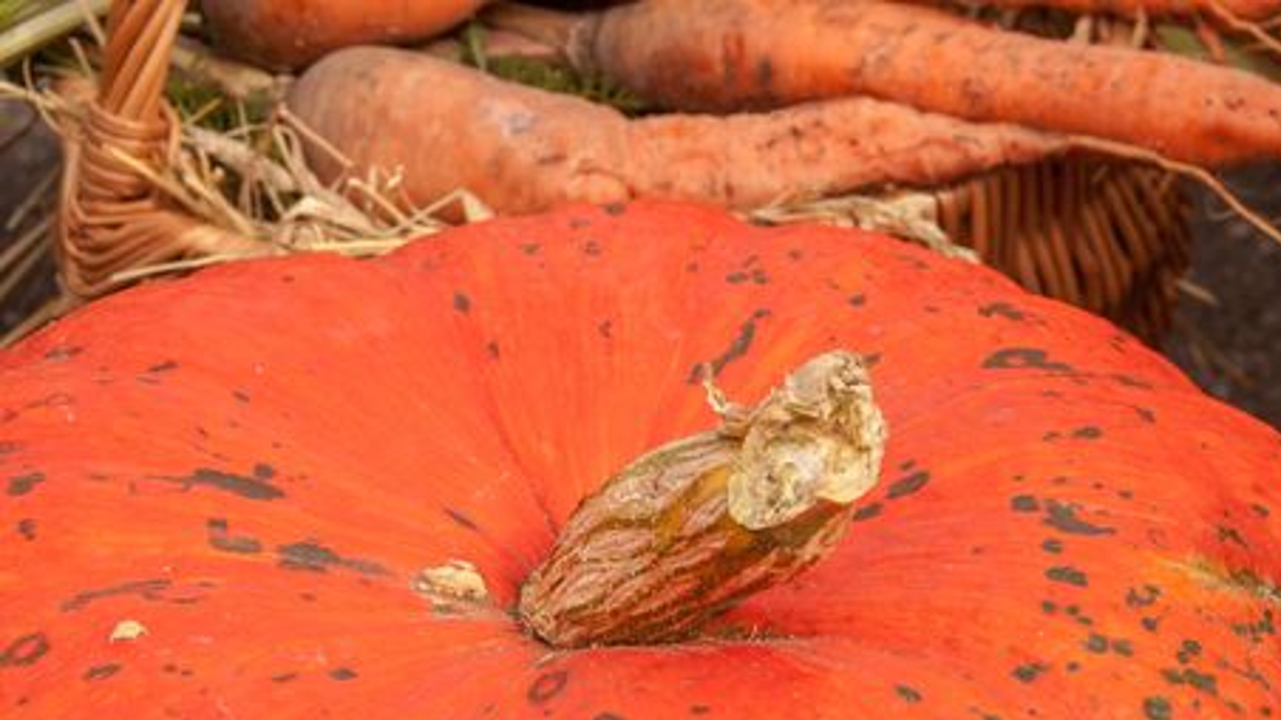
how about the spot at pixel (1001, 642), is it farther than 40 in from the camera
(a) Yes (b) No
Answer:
(b) No
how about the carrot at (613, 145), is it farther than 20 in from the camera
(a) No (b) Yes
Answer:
(b) Yes
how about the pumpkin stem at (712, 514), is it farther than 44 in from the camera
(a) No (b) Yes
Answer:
(a) No
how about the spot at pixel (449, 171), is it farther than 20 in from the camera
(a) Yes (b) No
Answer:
(a) Yes
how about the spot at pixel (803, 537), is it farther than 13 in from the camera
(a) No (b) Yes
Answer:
(b) Yes
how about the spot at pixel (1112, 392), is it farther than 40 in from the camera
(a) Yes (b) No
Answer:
(b) No
